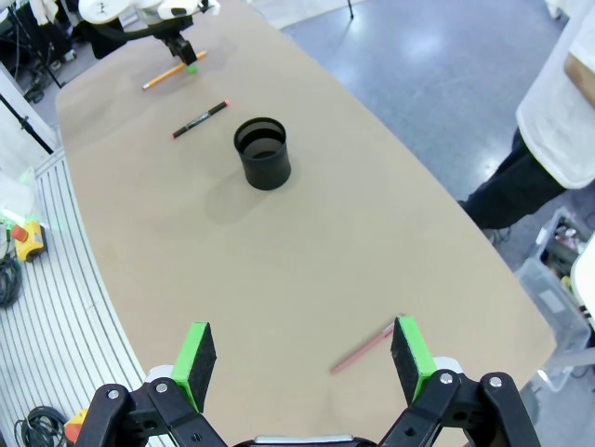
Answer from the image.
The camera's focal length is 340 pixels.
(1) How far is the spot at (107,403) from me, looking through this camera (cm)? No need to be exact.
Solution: 9 cm.
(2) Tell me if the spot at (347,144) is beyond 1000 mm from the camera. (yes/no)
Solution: No.
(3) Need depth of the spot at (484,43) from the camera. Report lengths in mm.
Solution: About 2076 mm.
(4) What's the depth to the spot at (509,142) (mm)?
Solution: 1718 mm or so.
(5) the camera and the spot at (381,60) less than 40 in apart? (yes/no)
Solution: No.
